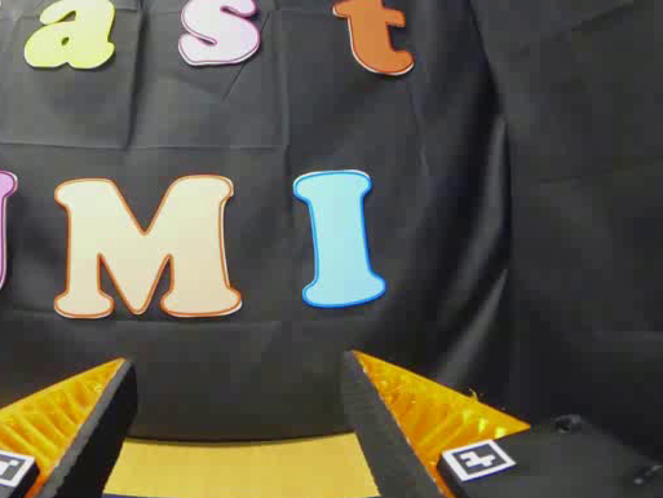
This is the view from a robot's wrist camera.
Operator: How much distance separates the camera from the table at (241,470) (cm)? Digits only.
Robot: 66.1
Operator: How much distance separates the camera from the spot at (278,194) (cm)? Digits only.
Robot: 78.4
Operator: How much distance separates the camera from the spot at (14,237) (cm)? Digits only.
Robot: 63.0
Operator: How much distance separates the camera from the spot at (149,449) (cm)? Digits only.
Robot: 68.5
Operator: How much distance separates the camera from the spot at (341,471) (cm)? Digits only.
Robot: 66.3
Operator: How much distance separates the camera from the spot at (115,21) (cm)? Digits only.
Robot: 68.6
